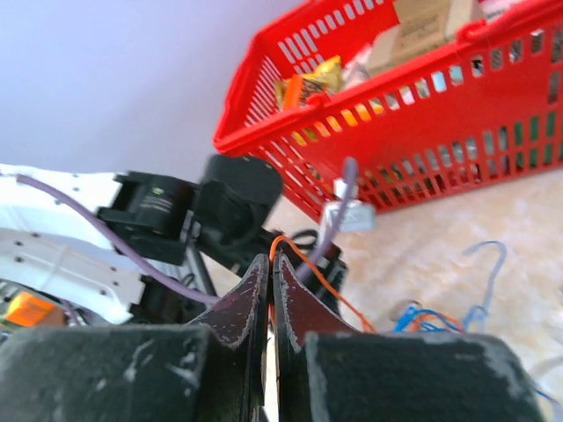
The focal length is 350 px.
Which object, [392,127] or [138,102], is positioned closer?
[392,127]

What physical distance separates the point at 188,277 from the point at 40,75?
0.43 meters

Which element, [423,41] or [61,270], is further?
[423,41]

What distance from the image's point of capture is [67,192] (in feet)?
1.02

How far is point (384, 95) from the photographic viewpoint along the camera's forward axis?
0.34 meters

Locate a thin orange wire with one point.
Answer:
(339, 295)

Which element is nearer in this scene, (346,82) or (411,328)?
(411,328)

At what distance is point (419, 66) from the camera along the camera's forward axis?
0.31 meters

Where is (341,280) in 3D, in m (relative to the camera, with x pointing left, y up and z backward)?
(-0.055, -0.061, -0.317)

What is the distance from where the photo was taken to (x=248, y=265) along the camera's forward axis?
13.19 inches

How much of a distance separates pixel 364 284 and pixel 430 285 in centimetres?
8.7

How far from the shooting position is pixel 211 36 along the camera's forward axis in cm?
64.8

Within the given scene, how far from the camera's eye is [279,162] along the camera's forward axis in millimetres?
438

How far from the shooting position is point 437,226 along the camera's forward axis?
46.7cm

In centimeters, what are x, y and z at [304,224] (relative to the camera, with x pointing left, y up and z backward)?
(-4.1, -1.9, -61.0)

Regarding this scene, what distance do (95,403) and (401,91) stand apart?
36.9 cm

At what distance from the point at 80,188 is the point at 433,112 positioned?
1.170 feet

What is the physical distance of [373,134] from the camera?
0.39 metres
